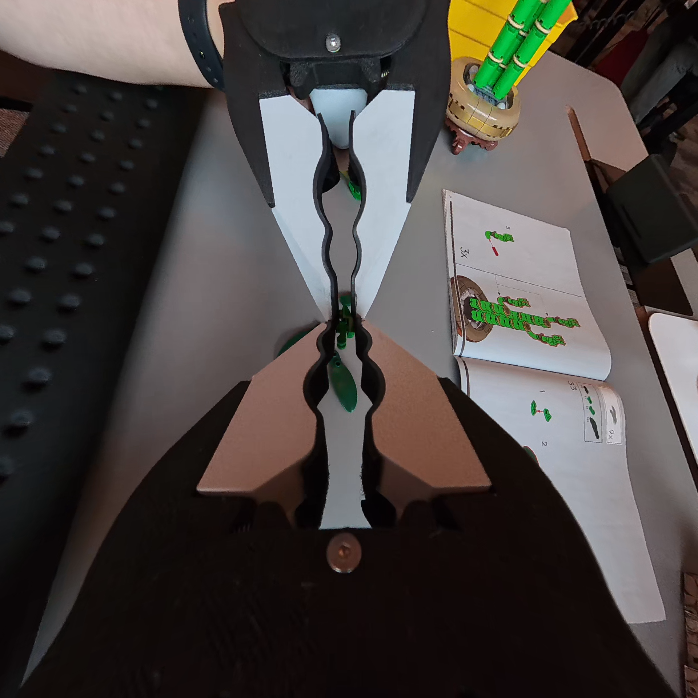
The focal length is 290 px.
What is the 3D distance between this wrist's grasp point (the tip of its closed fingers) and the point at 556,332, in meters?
0.249

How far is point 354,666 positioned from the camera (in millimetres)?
39

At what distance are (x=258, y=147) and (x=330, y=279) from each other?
63 mm

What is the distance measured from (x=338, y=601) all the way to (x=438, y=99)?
16.1 cm

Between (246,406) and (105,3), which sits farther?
(105,3)

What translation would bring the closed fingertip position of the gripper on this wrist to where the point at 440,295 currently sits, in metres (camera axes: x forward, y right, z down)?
(0.123, 0.087, -0.038)

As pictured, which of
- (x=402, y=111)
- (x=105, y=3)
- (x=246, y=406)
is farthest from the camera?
(x=105, y=3)

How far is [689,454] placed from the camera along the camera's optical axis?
11.95 inches

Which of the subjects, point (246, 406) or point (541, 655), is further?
point (246, 406)

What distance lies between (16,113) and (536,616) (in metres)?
0.583

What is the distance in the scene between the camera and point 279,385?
0.305ft

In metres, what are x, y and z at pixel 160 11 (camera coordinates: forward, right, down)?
(0.184, -0.119, -0.213)

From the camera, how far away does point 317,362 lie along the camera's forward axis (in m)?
0.103

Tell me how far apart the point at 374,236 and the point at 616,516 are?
31.2 cm

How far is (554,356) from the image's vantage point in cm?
28.0

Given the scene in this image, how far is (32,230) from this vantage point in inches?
6.80

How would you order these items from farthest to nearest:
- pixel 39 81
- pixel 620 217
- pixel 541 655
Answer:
pixel 620 217 > pixel 39 81 > pixel 541 655

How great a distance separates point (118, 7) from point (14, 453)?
0.887 ft

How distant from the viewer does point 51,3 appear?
0.186 meters

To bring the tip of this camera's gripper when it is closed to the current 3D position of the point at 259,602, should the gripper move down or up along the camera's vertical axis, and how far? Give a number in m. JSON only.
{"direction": "down", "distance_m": 0.052}

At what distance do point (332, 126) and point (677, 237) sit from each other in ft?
1.526

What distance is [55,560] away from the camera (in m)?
0.140

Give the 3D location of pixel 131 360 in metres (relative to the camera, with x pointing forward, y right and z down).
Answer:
(0.185, -0.138, 0.007)

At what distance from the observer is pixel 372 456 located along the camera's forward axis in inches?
2.82

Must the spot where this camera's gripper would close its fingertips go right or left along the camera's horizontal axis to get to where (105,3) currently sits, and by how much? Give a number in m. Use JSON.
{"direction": "left", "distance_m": 0.152}

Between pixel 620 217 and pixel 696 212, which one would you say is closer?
pixel 696 212

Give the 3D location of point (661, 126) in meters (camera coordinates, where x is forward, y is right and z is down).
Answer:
(1.671, 1.783, -1.269)
